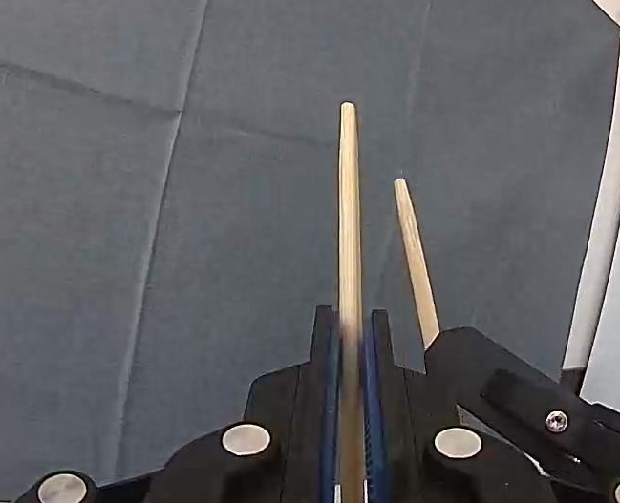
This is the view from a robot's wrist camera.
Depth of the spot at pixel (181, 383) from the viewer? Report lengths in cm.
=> 43.1
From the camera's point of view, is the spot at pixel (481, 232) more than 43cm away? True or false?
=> true
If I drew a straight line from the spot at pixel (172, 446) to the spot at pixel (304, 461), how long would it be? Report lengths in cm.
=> 39.0
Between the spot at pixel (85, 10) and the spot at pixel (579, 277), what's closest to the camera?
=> spot at pixel (85, 10)
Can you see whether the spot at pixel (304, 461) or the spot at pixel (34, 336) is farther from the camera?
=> spot at pixel (34, 336)
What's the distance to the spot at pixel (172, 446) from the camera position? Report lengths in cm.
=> 43.6
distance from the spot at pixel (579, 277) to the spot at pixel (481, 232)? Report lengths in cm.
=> 24.2
